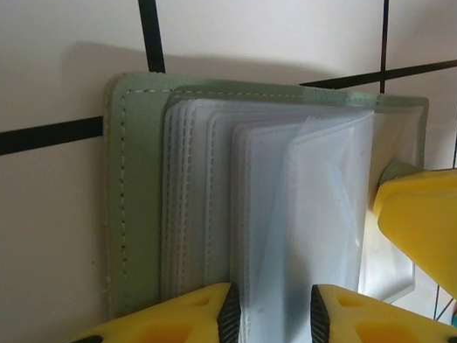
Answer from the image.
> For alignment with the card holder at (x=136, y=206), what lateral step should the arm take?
left: 3.1 cm
